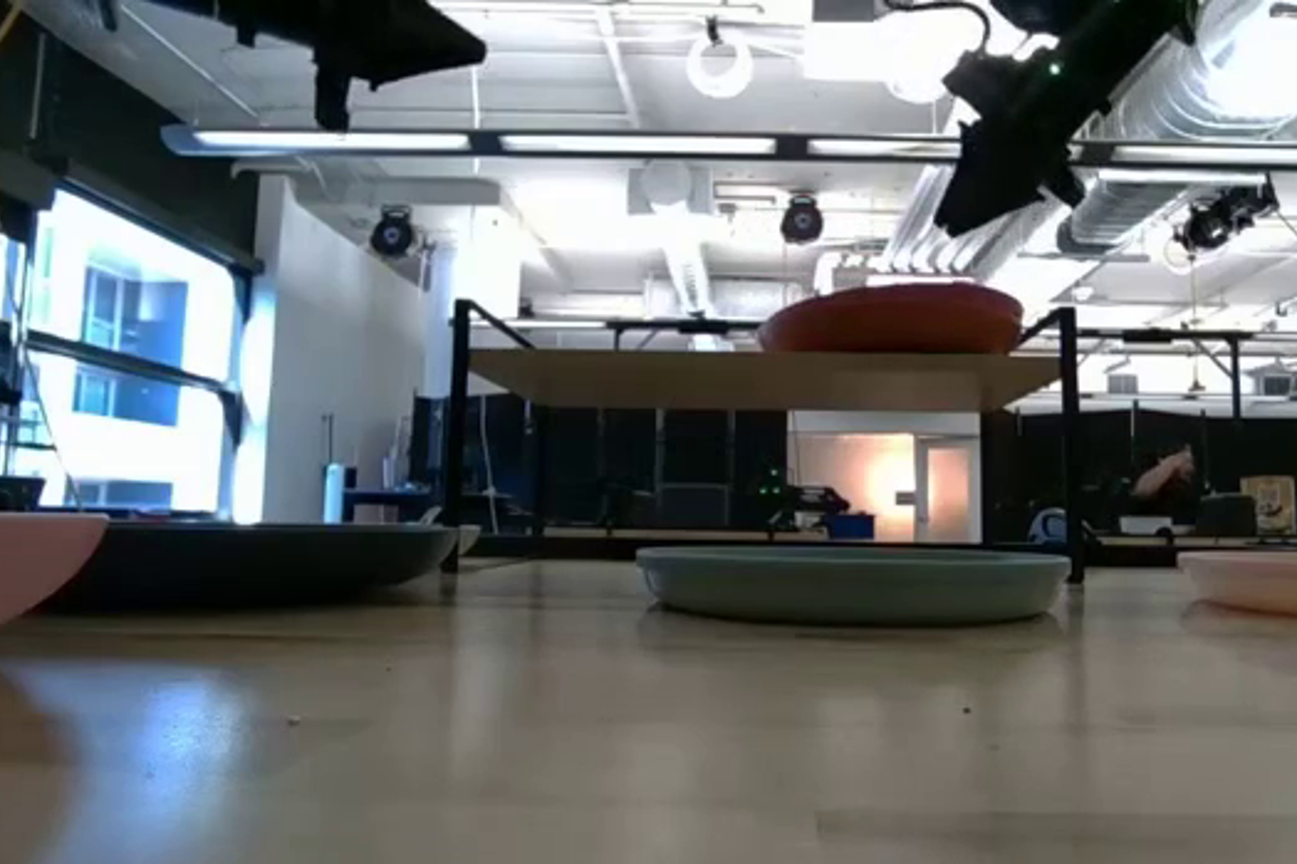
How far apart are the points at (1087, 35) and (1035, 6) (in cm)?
6.2
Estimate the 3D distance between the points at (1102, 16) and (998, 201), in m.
0.142
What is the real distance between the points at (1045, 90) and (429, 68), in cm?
43.9
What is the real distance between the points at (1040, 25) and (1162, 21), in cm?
9.0
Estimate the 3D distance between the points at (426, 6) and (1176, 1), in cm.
50.8
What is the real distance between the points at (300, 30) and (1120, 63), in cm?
54.9
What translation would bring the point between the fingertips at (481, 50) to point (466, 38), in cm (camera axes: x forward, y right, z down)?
-1.3, -0.6, -0.2
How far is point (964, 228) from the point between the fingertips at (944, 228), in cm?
1.6
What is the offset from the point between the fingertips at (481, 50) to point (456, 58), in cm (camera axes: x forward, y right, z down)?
-1.2, -1.3, 1.1
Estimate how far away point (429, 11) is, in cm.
54.1
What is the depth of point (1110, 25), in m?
0.571
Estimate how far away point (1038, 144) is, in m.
0.644
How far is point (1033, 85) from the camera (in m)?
0.600
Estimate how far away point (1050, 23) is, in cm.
62.1
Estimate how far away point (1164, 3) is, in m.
0.557
